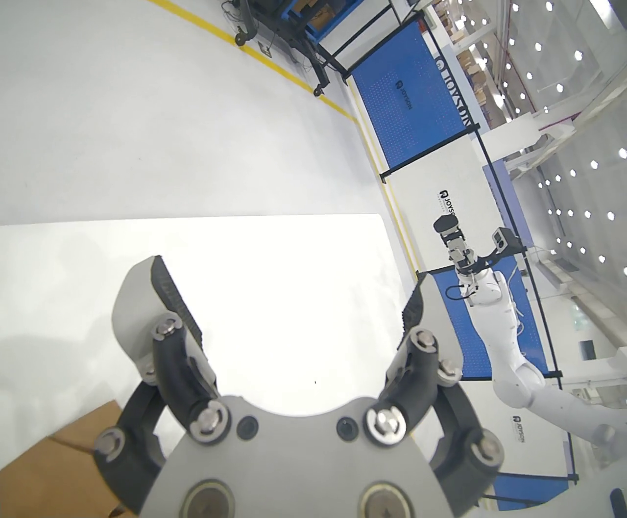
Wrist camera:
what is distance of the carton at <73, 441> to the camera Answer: That's 0.5 ft.
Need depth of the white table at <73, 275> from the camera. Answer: It's 0.6 ft away.
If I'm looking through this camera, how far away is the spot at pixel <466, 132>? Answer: 8.5 ft.
